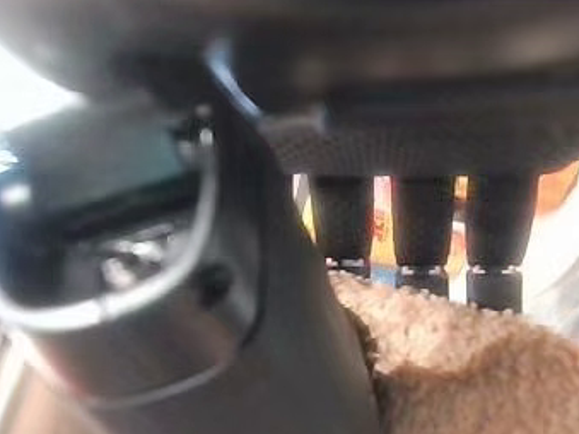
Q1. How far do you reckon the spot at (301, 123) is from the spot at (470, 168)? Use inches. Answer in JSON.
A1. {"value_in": 1.2}

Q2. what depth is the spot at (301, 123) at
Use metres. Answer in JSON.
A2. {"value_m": 0.066}

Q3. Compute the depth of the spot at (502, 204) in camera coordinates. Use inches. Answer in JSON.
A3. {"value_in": 4.7}

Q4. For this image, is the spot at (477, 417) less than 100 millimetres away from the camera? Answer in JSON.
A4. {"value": true}

